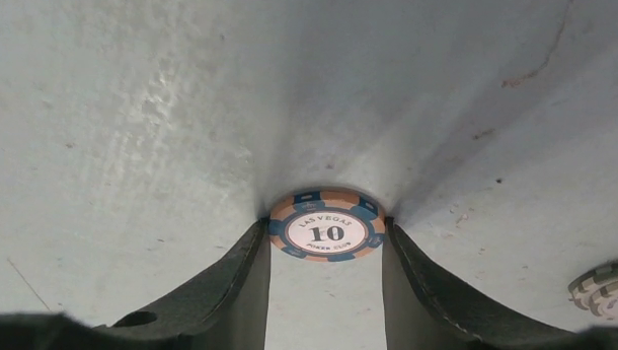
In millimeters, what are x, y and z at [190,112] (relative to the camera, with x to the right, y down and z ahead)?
(-29, -16, 111)

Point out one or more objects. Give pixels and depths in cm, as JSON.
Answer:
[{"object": "worktop", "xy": [101, 90], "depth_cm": 10.7}, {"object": "blue chip", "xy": [324, 227], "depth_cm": 14.3}]

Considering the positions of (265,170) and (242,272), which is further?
(265,170)

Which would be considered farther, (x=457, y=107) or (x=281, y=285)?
(x=281, y=285)

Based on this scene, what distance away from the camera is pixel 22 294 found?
0.672 feet

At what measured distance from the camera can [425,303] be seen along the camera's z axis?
0.263 ft

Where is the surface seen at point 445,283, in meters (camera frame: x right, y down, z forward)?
(0.029, 0.023, 0.090)

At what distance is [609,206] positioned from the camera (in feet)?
0.441

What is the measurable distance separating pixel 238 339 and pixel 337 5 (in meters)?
0.068

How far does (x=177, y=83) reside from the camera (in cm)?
10.5

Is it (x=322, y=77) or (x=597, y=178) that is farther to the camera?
(x=597, y=178)

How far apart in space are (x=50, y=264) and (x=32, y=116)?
0.292 feet

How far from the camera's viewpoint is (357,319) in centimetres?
21.3

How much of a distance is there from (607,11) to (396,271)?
7.3cm

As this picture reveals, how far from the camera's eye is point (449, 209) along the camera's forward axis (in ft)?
0.457

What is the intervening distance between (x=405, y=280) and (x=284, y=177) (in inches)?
1.97

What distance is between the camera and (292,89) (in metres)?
0.104

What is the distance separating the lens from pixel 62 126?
117 millimetres
